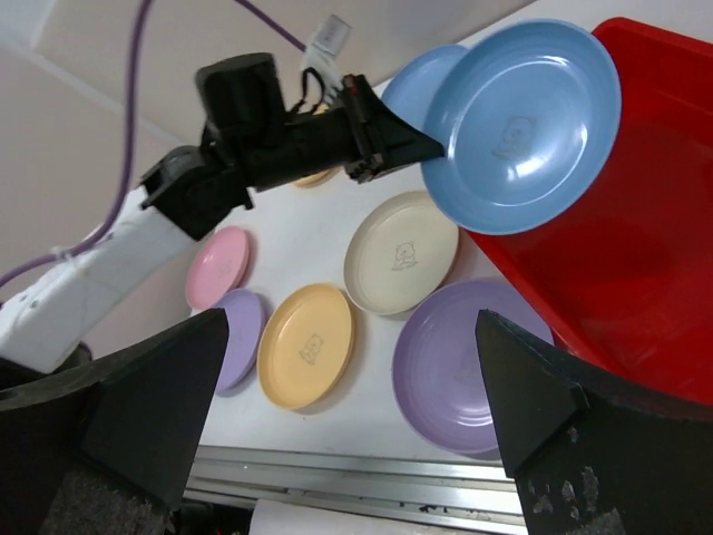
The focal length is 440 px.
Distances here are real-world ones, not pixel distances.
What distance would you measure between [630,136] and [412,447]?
0.446 m

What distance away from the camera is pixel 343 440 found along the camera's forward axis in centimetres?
58.1

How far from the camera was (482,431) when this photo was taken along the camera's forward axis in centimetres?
46.9

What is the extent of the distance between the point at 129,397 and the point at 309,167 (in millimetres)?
355

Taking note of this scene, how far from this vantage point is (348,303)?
66.7cm

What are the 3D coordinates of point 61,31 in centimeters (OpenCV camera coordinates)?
(-59.4, -45.3, 84.3)

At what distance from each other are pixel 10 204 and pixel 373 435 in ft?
2.581

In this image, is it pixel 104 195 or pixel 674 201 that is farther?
pixel 104 195

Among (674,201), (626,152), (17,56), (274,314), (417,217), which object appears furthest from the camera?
(17,56)

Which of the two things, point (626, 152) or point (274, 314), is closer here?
point (626, 152)

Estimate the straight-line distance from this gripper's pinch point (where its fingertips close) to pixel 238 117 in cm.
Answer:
28.4

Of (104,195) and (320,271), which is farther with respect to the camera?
(104,195)

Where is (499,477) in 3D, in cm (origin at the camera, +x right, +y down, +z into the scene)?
(13.8, 22.1, 44.9)

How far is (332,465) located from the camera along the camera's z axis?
580mm

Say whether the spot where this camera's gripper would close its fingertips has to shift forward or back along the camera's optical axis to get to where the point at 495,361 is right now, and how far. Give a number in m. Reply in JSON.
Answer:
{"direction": "back", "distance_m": 0.021}

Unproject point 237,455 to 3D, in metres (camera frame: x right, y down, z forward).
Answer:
(-0.206, 0.306, 0.697)

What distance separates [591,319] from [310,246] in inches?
19.34

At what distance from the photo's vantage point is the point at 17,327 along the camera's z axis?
355mm

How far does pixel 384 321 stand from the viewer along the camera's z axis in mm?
619

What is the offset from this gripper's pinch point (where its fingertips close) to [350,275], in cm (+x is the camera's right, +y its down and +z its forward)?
(-1.9, -0.1, 53.6)

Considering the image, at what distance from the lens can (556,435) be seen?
0.087 m

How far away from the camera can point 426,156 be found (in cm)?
46.0

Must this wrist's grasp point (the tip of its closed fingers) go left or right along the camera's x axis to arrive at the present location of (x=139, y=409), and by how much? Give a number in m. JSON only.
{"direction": "left", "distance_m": 0.043}

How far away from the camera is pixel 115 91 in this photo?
0.975 m

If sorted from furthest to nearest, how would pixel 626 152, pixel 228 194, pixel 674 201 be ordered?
pixel 626 152 → pixel 674 201 → pixel 228 194

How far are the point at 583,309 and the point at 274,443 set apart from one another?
47.1cm
